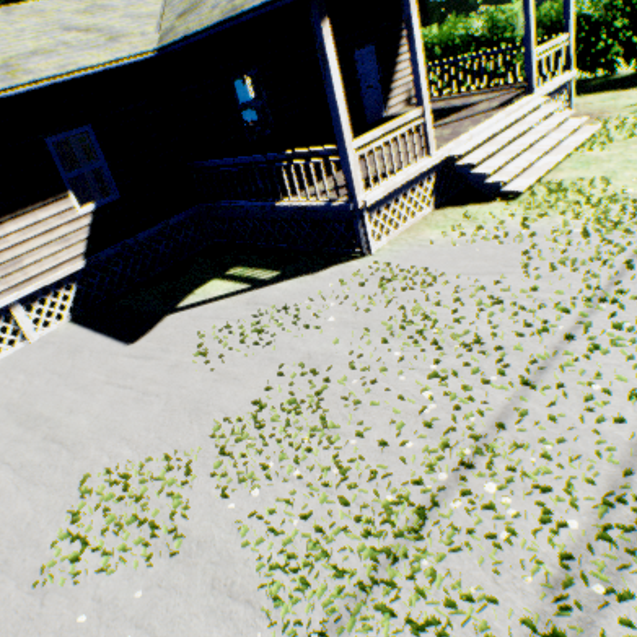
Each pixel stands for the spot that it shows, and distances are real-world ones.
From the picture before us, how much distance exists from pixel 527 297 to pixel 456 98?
1191 cm

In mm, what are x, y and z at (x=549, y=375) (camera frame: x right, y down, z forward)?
(2462, 626, 5858)

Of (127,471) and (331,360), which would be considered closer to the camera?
(127,471)

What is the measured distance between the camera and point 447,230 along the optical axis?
33.5 ft

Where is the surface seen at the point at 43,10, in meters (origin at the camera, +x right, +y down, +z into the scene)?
(-7.13, -7.93, 12.97)

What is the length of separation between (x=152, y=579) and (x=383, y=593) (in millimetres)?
2090

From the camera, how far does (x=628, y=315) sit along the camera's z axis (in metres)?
6.51

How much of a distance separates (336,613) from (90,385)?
5728mm

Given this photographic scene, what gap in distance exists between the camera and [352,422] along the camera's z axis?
5873mm

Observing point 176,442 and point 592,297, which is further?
point 592,297

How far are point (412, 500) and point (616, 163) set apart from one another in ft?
31.2

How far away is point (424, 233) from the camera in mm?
10352

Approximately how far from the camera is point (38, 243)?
10105 mm

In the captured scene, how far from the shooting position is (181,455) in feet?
19.8

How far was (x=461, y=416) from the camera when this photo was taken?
559 centimetres

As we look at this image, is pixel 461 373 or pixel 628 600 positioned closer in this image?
pixel 628 600

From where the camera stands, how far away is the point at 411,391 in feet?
20.1

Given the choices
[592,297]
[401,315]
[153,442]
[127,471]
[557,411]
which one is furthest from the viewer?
[401,315]

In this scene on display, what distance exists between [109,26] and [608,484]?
12.7 m

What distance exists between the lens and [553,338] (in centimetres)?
644

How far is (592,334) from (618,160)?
673 centimetres

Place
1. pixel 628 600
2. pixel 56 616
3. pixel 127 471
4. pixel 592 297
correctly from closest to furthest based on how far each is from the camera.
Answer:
pixel 628 600, pixel 56 616, pixel 127 471, pixel 592 297

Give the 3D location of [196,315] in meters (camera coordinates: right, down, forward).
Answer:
(-2.30, -0.05, 9.53)
